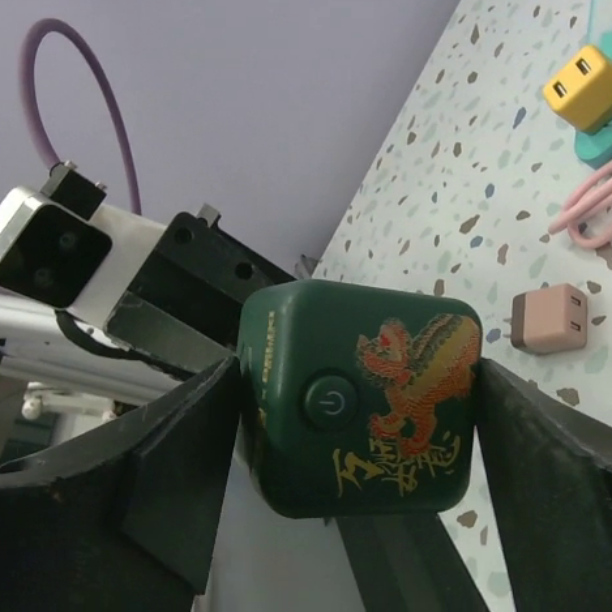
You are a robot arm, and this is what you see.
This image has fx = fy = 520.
Going straight to the dark green cube at [360, 373] from the small yellow plug at [590, 90], does the wrist move toward the image's right or left side?
=> Left.
Suppose one were moved onto the camera's line of sight to the other, both keeping their distances. Which of the small yellow plug at [590, 90] or the dark green cube at [360, 373] would do the blocking?
=> The dark green cube.
If this image were shown on a transparent display and viewed from its back, is the small yellow plug at [590, 90] to the right or left of the dark green cube at [360, 373]?
=> Left.
If pixels are streamed from the bottom row upward, does the small yellow plug at [590, 90] arrive after the dark green cube at [360, 373]?
=> Yes.
If both were identical tools, which would look smaller to this wrist camera, the small yellow plug at [590, 90] or the dark green cube at [360, 373]?
=> The small yellow plug.
